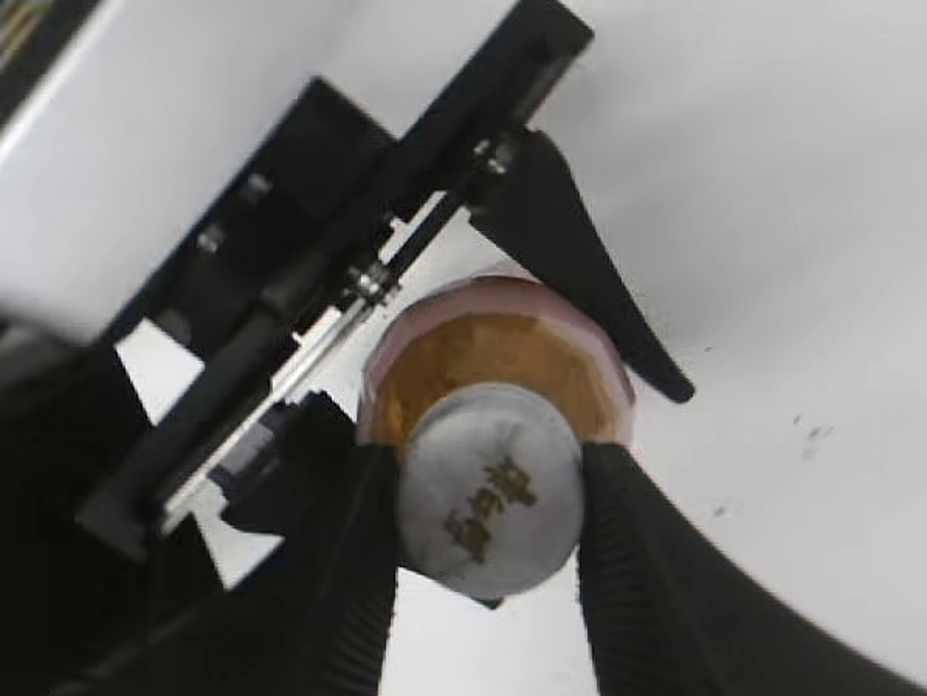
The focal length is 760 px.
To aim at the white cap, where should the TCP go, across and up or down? 1 mm left, 12 mm up.
